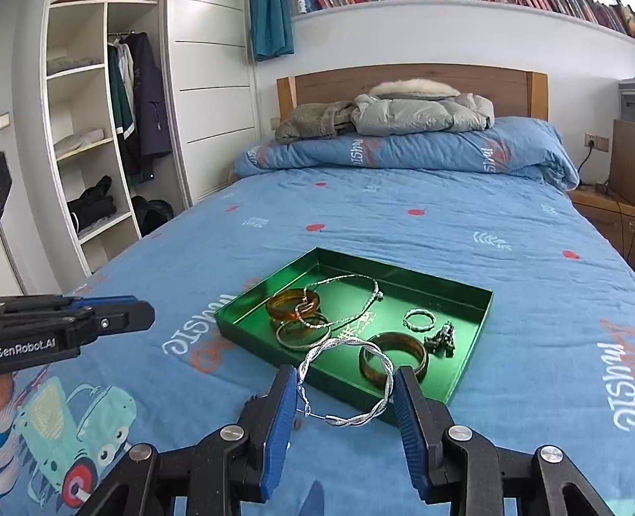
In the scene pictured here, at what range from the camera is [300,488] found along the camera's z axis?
206mm

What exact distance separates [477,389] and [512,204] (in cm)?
70.9

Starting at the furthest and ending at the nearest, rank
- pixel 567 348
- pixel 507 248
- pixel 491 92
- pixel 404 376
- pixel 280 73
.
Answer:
pixel 280 73 → pixel 491 92 → pixel 507 248 → pixel 567 348 → pixel 404 376

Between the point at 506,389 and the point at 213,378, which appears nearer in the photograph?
the point at 506,389

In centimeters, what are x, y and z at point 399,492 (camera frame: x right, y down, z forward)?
(6.1, 18.4, 19.0)

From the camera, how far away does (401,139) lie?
120.8 centimetres

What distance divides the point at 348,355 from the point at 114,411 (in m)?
0.31

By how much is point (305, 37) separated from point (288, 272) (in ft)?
5.95

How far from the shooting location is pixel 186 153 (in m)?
1.50

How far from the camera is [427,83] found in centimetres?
123.8

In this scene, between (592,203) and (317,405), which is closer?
(317,405)

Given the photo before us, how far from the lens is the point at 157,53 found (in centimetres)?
122.3

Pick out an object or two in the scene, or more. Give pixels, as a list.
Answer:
- twisted silver bangle (346, 382)
- green tray (471, 346)
- amber bangle (392, 354)

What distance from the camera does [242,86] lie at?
5.924 ft

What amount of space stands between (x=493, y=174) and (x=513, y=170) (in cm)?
9.4

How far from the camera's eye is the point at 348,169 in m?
1.33

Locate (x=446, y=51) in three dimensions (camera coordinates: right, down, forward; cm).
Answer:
(66.6, -116.5, 134.3)

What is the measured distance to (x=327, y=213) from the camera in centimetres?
80.1
